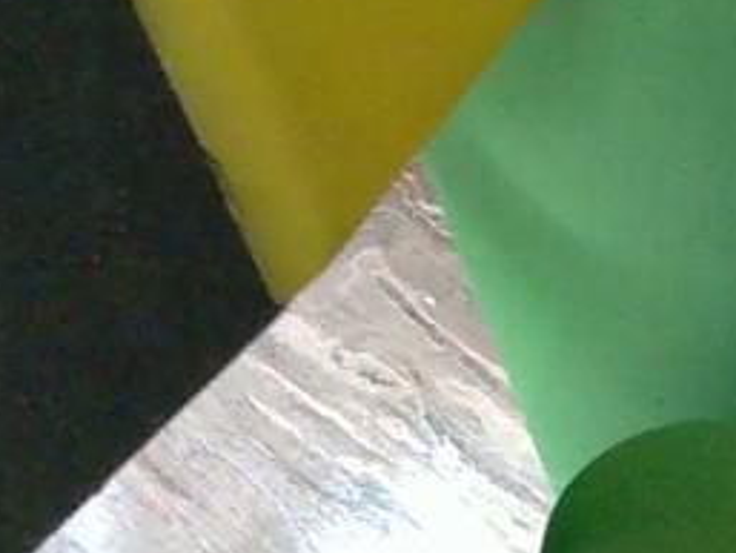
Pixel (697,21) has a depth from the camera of 3.3 inches.
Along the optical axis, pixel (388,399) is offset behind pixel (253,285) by 3.3 inches.
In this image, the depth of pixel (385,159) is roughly 2.9 inches.
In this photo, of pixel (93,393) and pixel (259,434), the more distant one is pixel (259,434).
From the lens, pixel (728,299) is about 3.8 inches away.
